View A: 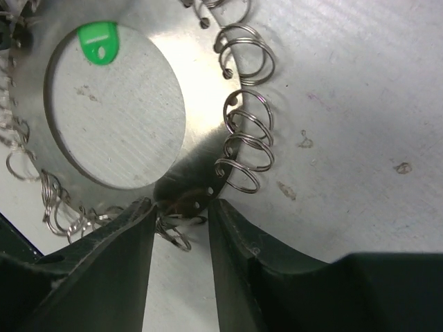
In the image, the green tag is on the left.
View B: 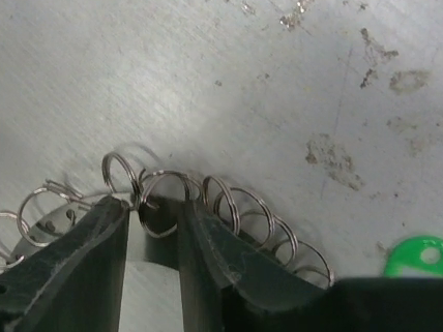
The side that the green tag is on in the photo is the right.
